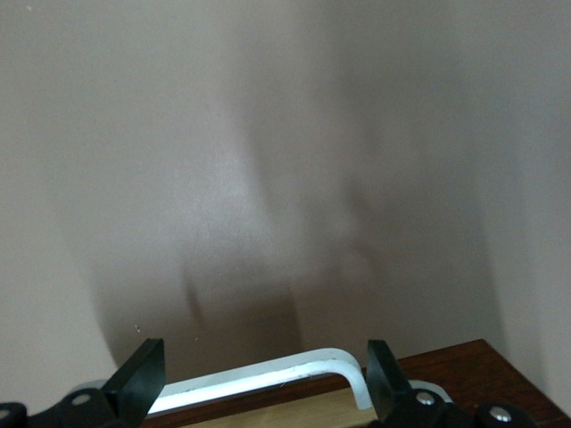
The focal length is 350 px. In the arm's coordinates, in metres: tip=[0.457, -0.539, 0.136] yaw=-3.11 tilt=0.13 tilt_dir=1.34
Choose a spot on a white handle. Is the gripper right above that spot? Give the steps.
White handle: at (330, 360)
Spot straight below the gripper: (282, 252)
Gap right in the image ~ 0.032 m
Gap up in the image ~ -0.011 m
Image right, in the arm's axes = (cos(yaw), sin(yaw)) = (cos(-3.11), sin(-3.11)) = (-1.000, -0.032)
Image up, in the arm's axes = (-sin(yaw), cos(yaw)) = (0.032, -1.000)
Move = gap right * image right + gap up * image up = 0.032 * (-1.000, -0.032) + (-0.011) * (0.032, -1.000) = (-0.032, 0.010) m
New position = tip + move = (0.457, -0.539) + (-0.032, 0.010) = (0.425, -0.529) m
Length of the move = sqrt((-0.032)**2 + 0.010**2) = 0.034 m
Lined up (within 0.02 m)? 0.034 >= 0.02, so no
